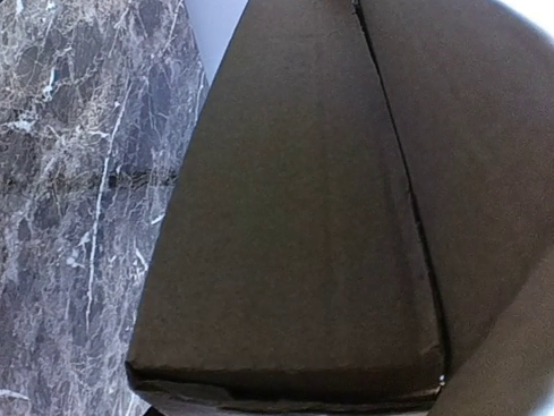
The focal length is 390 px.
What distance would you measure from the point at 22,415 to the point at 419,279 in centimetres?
29.7

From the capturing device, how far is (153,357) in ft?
0.179

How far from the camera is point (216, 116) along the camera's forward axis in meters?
0.097

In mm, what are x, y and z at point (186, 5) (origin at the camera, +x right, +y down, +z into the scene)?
(-162, -353, 604)

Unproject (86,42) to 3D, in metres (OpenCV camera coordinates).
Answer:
(-0.186, -0.157, 0.322)

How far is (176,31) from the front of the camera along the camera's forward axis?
1.819ft

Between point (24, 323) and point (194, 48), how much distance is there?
555 mm

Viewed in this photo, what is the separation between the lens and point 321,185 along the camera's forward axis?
0.249ft

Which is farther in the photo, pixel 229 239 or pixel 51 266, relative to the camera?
pixel 51 266

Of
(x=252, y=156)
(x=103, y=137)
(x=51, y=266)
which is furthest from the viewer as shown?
(x=103, y=137)

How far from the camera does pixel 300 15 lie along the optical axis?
150mm

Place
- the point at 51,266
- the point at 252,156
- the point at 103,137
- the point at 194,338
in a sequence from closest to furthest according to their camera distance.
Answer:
the point at 194,338 → the point at 252,156 → the point at 51,266 → the point at 103,137

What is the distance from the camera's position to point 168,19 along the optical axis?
52.3 centimetres

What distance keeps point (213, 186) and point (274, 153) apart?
0.016 m

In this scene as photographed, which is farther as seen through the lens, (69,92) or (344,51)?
(69,92)

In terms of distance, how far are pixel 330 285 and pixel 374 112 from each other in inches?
2.03

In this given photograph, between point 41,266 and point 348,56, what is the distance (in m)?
0.272

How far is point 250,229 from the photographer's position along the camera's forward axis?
7.0cm

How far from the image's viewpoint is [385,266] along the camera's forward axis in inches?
2.44

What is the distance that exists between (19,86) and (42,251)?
12.7 cm

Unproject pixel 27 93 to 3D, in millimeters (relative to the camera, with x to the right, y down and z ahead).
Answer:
(-193, -86, 248)

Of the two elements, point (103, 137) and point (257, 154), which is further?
point (103, 137)

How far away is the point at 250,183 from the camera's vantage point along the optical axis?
78 mm
